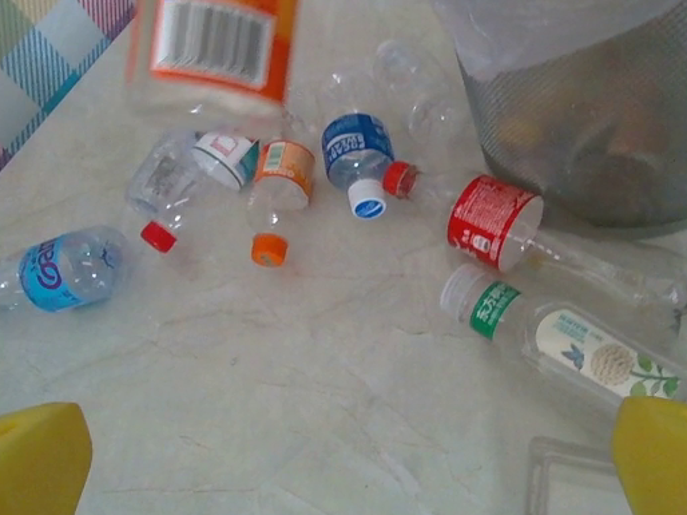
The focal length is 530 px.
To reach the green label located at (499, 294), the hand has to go right.
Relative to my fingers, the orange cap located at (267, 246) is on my left.
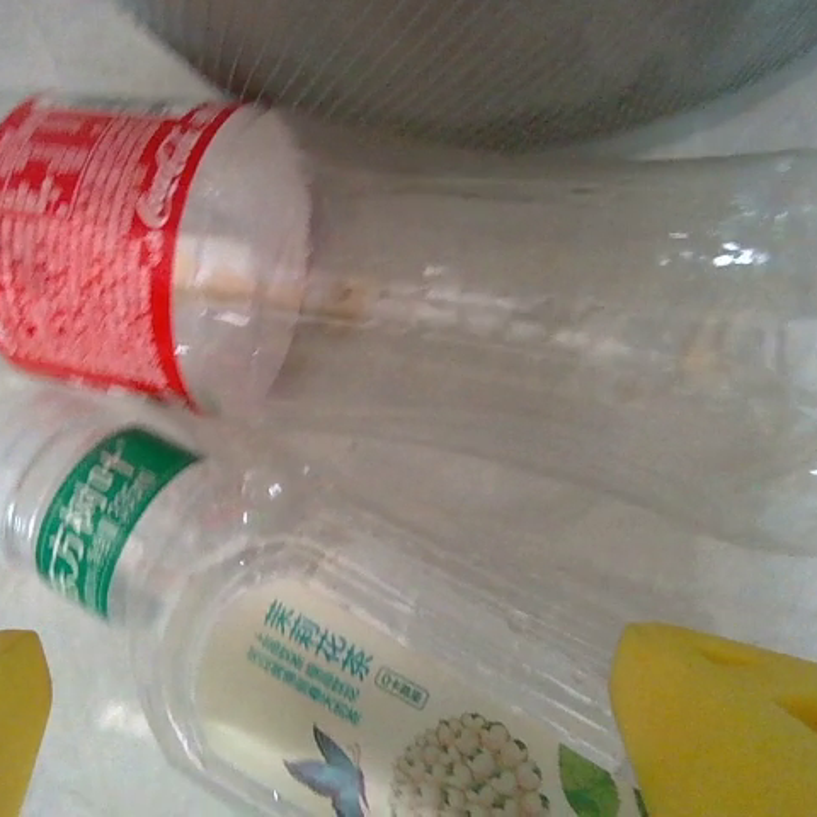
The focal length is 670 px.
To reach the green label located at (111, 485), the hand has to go left.
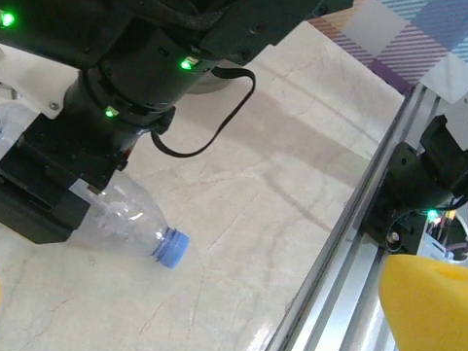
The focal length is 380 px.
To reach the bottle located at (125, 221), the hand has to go left.
